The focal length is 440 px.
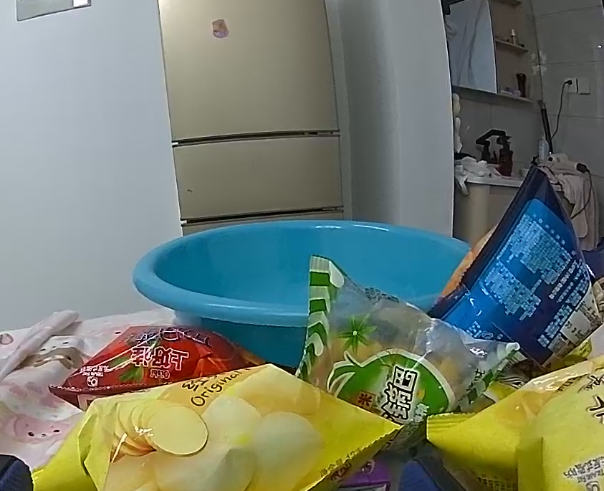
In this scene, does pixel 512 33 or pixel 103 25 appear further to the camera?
pixel 512 33

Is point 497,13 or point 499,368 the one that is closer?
point 499,368

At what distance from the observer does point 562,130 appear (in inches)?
82.79

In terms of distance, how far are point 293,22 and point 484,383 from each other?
135.2cm

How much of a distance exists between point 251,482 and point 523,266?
0.18 metres

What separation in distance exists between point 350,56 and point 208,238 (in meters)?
1.58

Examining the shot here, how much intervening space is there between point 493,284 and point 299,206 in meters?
1.21

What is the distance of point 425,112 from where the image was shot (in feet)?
5.15

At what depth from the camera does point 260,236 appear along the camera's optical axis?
573 mm

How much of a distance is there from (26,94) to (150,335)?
180.4 cm

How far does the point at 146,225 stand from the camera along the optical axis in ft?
5.96

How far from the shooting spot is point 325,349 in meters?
0.22

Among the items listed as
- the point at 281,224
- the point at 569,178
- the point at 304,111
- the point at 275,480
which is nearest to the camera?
the point at 275,480

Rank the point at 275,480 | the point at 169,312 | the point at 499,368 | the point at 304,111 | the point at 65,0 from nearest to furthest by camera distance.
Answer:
the point at 275,480 < the point at 499,368 < the point at 169,312 < the point at 304,111 < the point at 65,0

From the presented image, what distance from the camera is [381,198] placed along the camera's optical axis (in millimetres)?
1755

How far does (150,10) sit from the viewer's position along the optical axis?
1624mm

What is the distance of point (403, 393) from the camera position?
207 millimetres

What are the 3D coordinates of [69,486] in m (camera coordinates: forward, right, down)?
(0.138, -0.091, 0.094)

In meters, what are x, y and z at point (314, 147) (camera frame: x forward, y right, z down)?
(1.403, 0.048, -0.317)

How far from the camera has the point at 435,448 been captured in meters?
0.19

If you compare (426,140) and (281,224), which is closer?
(281,224)

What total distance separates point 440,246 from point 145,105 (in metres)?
1.57

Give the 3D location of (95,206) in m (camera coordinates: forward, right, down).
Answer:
(1.735, -0.866, -0.194)
